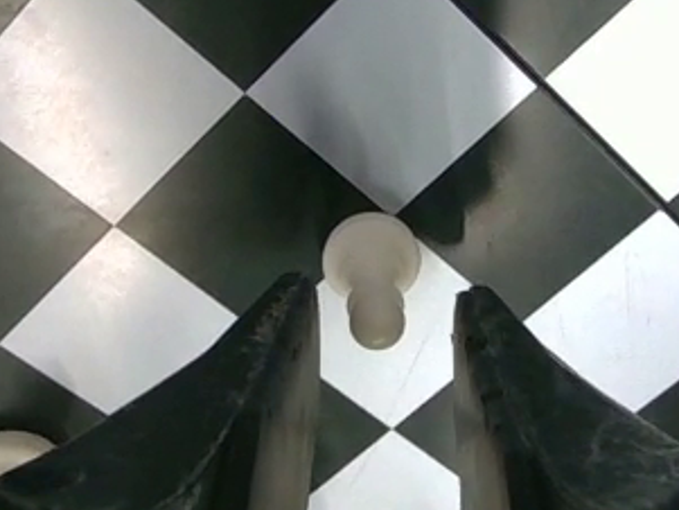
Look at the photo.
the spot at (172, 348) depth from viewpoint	17.3 cm.
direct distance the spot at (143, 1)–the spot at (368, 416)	8.4 cm.
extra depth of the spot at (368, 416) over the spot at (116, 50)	3.7 cm.
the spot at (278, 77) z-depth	14.6 cm.
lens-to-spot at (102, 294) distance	16.6 cm.
